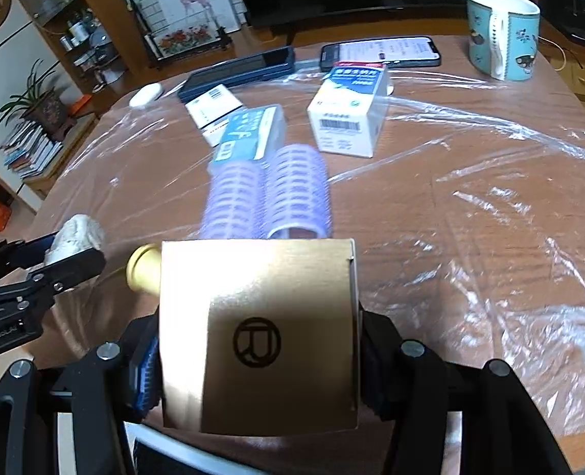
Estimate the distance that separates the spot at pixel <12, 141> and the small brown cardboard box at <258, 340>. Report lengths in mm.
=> About 1785 millimeters apart.
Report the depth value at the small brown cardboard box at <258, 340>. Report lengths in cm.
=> 8.8 centimeters or so.
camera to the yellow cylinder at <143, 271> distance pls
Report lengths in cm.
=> Roughly 20.4 centimeters.
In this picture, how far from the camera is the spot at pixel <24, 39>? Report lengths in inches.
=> Estimated at 43.9 inches.
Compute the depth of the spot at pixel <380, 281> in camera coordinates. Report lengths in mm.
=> Close to 191 millimeters.
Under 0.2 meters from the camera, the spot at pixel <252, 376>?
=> yes
